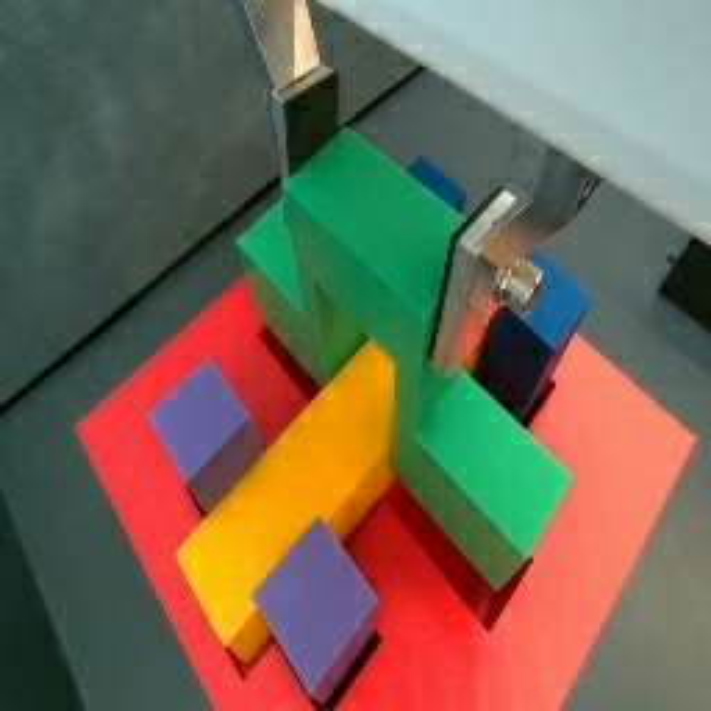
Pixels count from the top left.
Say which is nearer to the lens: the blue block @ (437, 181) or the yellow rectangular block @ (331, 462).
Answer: The yellow rectangular block.
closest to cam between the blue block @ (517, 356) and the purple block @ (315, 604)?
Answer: The purple block.
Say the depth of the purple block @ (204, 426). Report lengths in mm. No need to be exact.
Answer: 168 millimetres.
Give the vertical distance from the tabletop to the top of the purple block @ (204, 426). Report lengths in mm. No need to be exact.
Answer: 108 millimetres.
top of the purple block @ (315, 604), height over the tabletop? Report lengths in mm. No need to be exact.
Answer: 108 millimetres.
